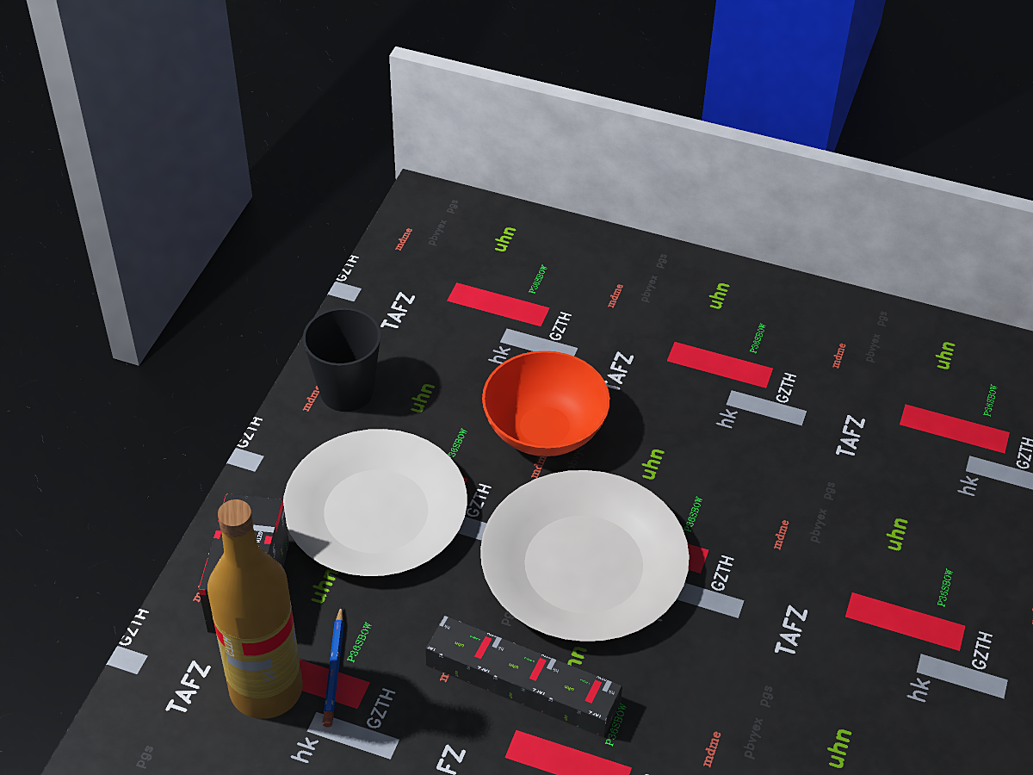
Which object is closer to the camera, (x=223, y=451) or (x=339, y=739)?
(x=339, y=739)

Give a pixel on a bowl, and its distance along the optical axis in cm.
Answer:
(546, 402), 206.9 cm

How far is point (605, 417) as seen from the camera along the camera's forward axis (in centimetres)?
199.2

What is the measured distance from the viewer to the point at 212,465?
3.159 meters

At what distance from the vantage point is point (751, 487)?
1997 millimetres

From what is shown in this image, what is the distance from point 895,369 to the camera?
2116 millimetres

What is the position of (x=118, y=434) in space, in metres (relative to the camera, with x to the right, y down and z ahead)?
(-0.726, 0.086, 3.203)

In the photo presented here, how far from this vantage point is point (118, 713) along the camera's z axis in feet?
5.894

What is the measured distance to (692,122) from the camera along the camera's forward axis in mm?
2124

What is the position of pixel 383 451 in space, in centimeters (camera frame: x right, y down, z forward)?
(-15.2, 7.3, 200.8)

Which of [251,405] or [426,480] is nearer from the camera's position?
[426,480]

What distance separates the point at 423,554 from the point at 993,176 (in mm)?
2184

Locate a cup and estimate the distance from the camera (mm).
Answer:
(343, 346), 2072 mm

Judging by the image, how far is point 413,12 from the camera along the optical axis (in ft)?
13.196

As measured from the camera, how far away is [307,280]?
346.3 cm

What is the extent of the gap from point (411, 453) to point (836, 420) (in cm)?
50.1

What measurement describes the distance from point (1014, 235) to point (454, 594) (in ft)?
2.571

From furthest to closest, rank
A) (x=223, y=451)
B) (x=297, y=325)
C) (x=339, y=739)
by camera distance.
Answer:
(x=297, y=325), (x=223, y=451), (x=339, y=739)

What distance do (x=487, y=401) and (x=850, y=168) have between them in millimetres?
511
